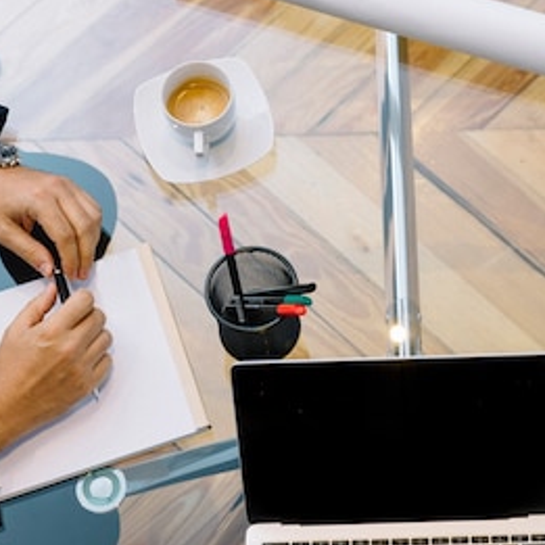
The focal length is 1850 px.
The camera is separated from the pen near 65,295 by 175 centimeters.
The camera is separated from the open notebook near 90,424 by 172 centimeters.
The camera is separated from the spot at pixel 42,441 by 172 centimeters.
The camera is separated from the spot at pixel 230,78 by 185 centimeters.
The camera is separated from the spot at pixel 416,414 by 162 centimeters.
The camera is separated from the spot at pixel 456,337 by 180 centimeters.
